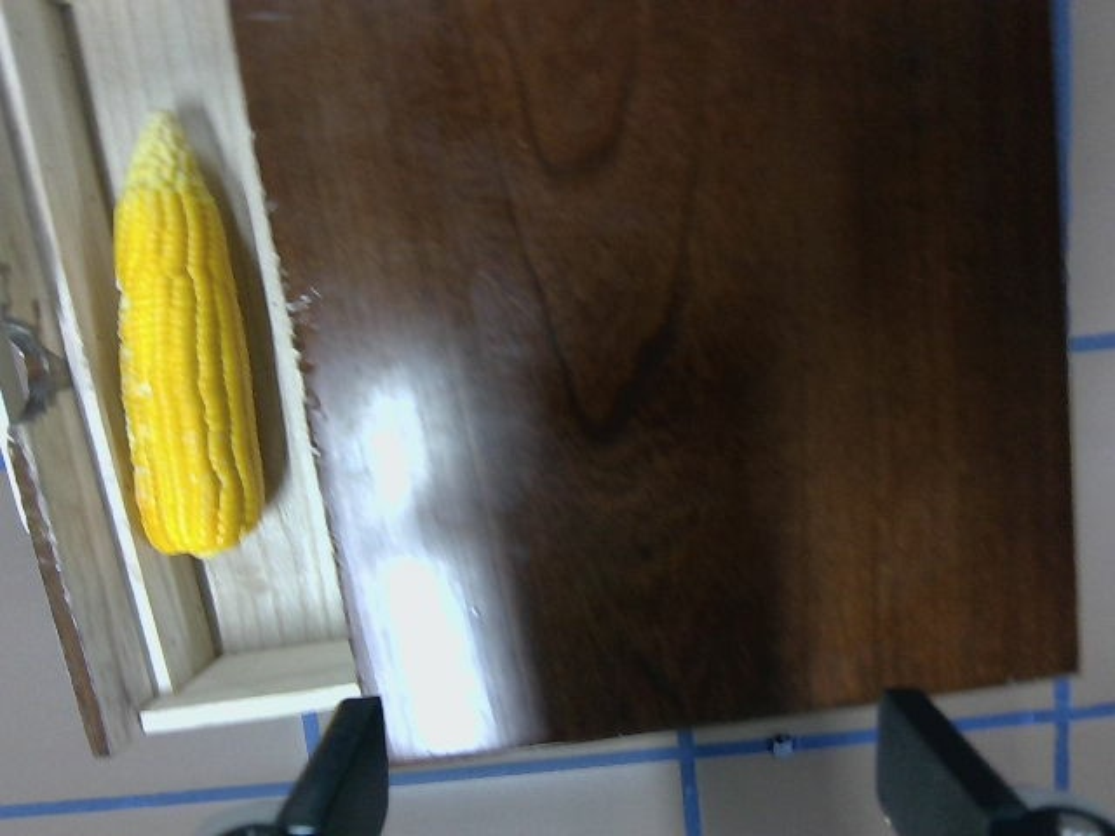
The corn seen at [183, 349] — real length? 0.181m
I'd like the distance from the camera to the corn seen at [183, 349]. 0.318m
